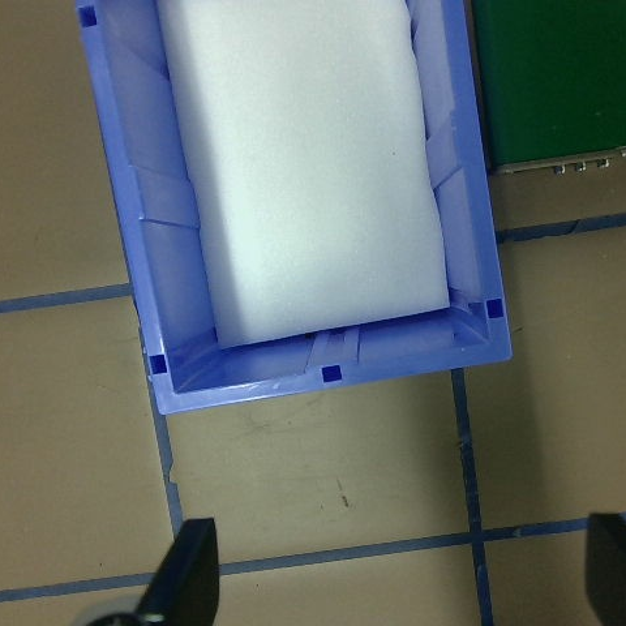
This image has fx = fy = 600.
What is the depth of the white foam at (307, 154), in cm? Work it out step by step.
Physical size ≈ 17.6 cm
Edges: (189, 174), (423, 135)
Apparent size = √((423 - 189)² + (174 - 135)²) = 237 px
Distance = focal length · physical size / apparent size = 600 · 17.6 / 237 = 44.6 cm
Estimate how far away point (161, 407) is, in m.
0.37
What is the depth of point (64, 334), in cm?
50.1
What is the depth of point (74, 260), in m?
0.49
